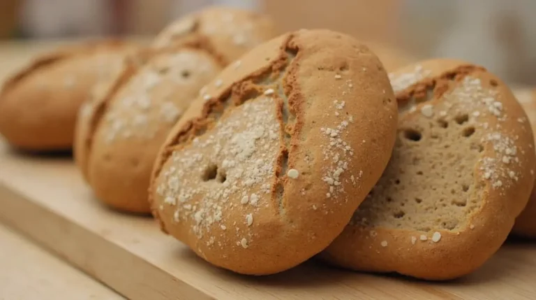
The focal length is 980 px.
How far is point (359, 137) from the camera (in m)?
0.447
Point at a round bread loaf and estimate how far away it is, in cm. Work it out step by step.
Pixel: (277, 152)
Endpoints: (187, 244), (373, 55)
Size in pixels = √((373 - 187)² + (244 - 55)²) = 265 px
Real size ≈ 12.5 cm
Distance from the camera = focal length × real size / size in pixels = 980 × 12.5 / 265 = 46.2 cm
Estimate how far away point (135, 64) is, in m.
0.602
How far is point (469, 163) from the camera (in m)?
0.469
